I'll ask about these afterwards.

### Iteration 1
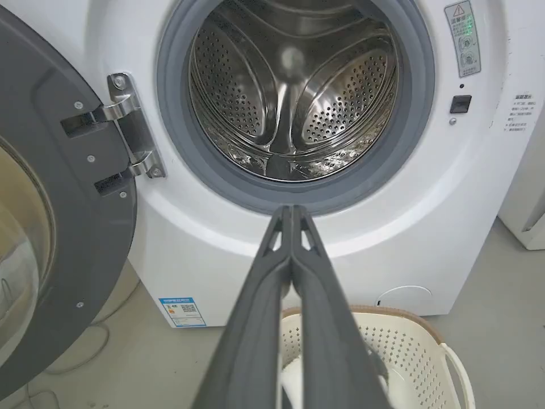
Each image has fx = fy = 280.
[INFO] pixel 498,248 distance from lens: 718 millimetres
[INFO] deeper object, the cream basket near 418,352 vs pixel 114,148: The cream basket near 418,352
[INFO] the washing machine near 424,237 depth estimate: 433 millimetres

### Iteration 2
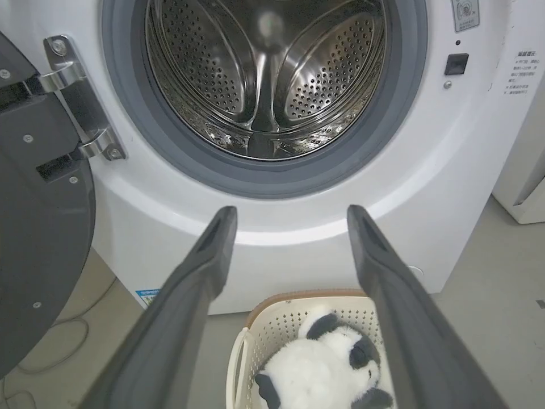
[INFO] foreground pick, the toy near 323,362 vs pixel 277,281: The toy near 323,362
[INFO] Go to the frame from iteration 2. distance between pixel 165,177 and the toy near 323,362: 346 millimetres
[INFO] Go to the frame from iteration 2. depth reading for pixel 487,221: 710 millimetres
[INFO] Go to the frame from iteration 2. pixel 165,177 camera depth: 392 millimetres
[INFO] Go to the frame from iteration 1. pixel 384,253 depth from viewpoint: 460 millimetres
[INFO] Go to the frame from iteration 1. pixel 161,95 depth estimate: 346 millimetres
